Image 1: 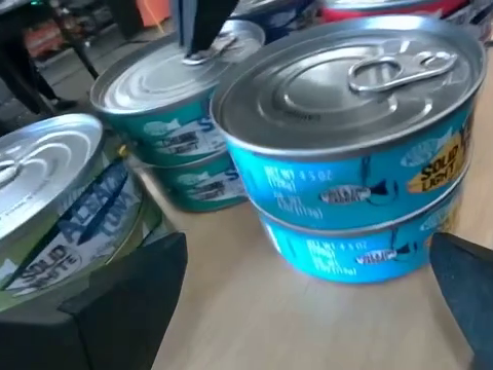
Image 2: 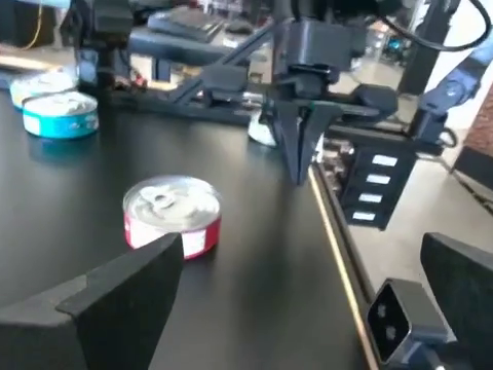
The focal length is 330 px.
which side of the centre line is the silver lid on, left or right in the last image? left
